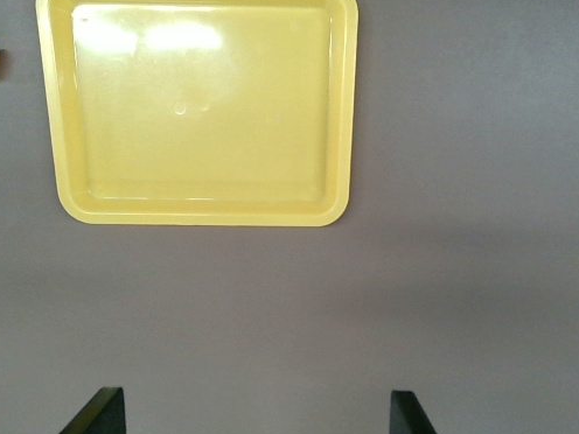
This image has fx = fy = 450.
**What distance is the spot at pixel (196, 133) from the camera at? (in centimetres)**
53.3 cm.

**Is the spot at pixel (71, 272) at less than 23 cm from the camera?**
No.

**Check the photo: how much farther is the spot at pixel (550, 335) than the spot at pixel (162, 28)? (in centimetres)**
9.0 cm.

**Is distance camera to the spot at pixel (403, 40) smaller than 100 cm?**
Yes.

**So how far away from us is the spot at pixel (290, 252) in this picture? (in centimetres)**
56.5 cm.

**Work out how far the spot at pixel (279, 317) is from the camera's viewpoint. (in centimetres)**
58.6 cm.

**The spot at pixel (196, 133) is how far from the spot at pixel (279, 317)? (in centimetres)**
25.4 cm.

